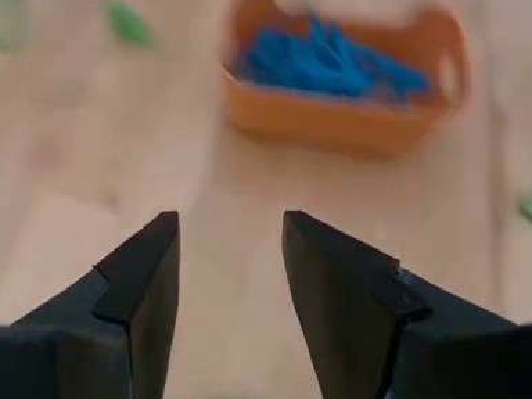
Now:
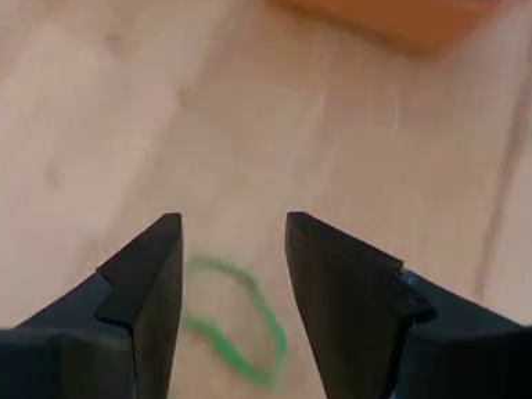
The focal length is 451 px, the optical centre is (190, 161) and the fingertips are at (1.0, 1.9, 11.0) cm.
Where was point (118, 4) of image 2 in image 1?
[108, 161]
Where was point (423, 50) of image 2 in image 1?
[390, 154]
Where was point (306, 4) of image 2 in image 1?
[276, 135]
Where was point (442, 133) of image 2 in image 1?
[426, 227]
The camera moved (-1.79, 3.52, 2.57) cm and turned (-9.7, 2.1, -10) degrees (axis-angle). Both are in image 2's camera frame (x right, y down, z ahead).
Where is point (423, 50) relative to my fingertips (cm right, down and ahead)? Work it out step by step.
Same point in image 1: (390, 154)
Lens distortion: small
Without the rotation = (390, 154) rotated by (9.7, -2.1, 10) degrees = (377, 111)
Shift in y = 111 - 50 = 61 px
Pixels from centre = 111 - 161 = -50 px
Depth = (focal length · move down - pixels from centre · move ahead) / shift = (451 · 3.52 - (-50) · 2.57) / 61 = (1587.52 - (-128.5)) / 61 = 1716.02 / 61 = 28.1 cm
Right of the camera = (x - centre x) · depth / focal length = (423 - 190) · 28.1 / 451 = 14.5 cm
Down from the camera = (y - centre y) · depth / focal length = (50 - 161) · 28.1 / 451 = -6.9 cm
Offset = (right, down, depth) - fingertips = (14.5, -6.9, 28.1) - (1.0, 1.9, 11.0) = (13.5, -8.8, 17.1) cm
Between the fingers? no
